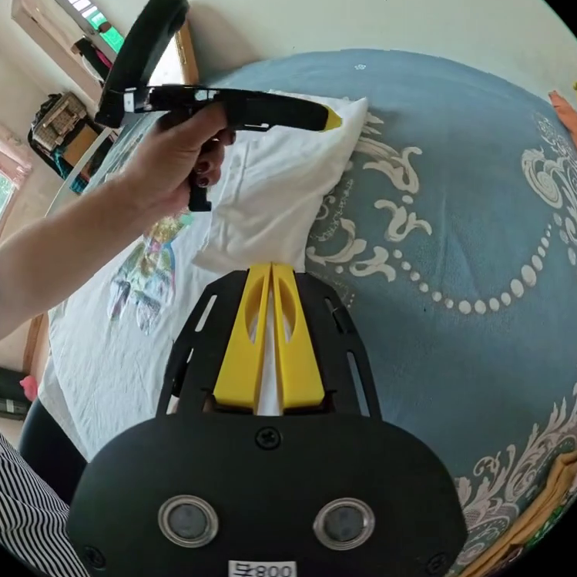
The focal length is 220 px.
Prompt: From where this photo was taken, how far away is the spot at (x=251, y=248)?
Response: 21.8 cm

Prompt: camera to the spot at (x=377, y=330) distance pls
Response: 16.3 cm

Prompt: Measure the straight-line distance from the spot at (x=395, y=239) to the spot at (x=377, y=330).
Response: 8.2 cm

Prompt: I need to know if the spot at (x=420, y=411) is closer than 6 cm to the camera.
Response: no

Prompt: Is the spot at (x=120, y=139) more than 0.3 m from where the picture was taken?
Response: yes

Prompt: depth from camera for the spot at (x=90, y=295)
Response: 31.4 cm

